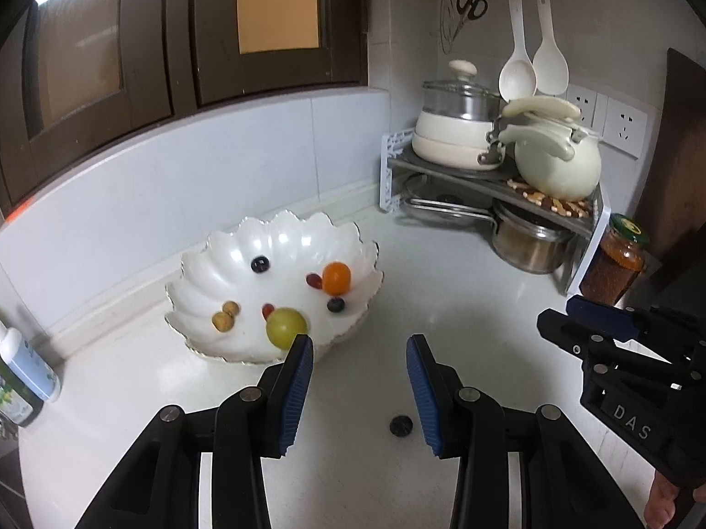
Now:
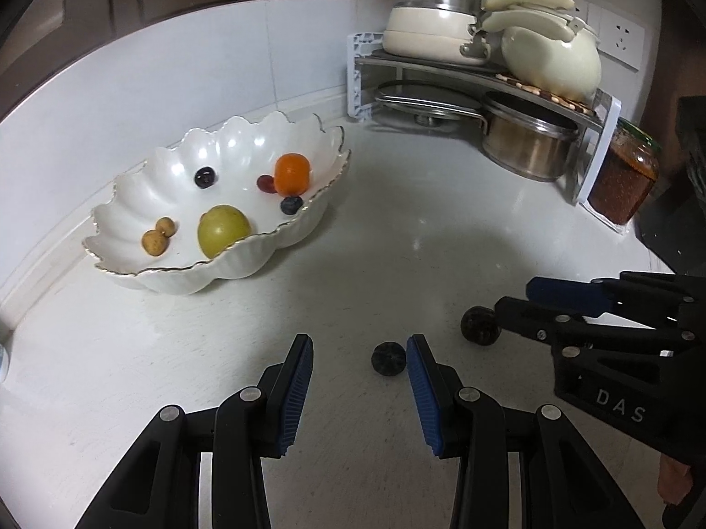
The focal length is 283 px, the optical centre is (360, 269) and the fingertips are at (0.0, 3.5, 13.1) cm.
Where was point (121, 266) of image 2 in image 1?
[194, 337]
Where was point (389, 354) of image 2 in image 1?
[402, 424]
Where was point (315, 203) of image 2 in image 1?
[361, 318]
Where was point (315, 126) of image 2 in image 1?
[354, 234]
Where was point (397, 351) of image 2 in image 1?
[407, 421]
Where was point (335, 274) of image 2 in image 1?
[368, 362]
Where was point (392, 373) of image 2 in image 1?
[403, 435]
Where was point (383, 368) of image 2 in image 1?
[397, 431]
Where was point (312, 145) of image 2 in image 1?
[352, 253]
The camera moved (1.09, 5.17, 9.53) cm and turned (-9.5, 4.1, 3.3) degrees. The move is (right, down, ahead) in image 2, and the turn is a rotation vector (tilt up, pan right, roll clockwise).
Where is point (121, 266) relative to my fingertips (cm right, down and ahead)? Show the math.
Same point in image 1: (194, 337)
Lens distortion: too large to triangulate
Estimated depth ~ 18.6 cm
Right of the camera ~ -21.4 cm
Down from the camera ~ -0.3 cm
Offset = (right, down, depth) - fingertips = (-21.4, -0.3, 18.6) - (0.0, 3.5, 13.1) = (-21.4, -3.8, 5.5) cm
Between the fingers? no
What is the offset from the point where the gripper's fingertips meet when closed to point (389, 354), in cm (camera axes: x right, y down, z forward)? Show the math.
Same point in image 1: (402, 424)
Lens distortion: too large to triangulate
Estimated depth ~ 17.1 cm
Right of the camera ~ 1.9 cm
Down from the camera ~ 5.4 cm
Offset = (right, down, depth) - fingertips = (1.9, 5.4, 17.1) - (0.0, 3.5, 13.1) = (1.9, 1.9, 4.0) cm
Between the fingers? no
